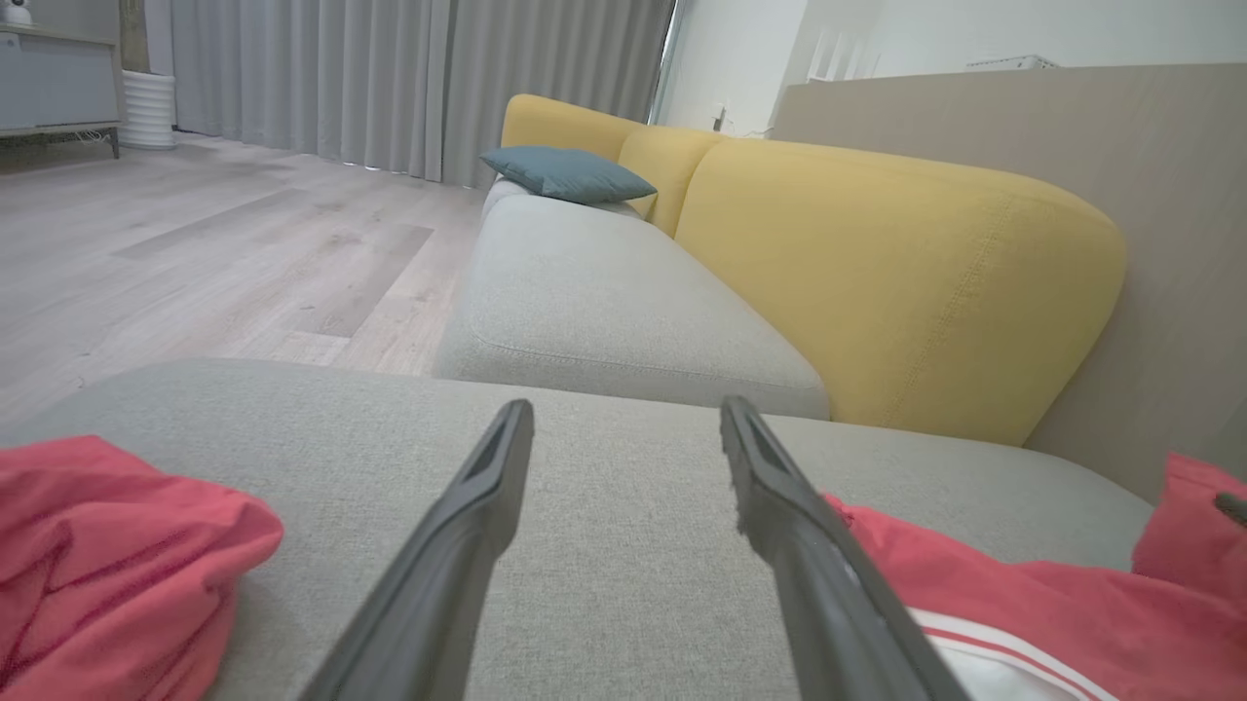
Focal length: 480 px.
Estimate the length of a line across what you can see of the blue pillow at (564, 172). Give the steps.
Physical size ≈ 64.7 cm
Edge pixels: (482, 155), (655, 192)
Size in pixels = √((655 − 482)² + (192 − 155)²) = 177 px
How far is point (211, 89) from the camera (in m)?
2.82
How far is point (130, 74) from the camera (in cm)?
208.3
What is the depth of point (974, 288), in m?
0.59
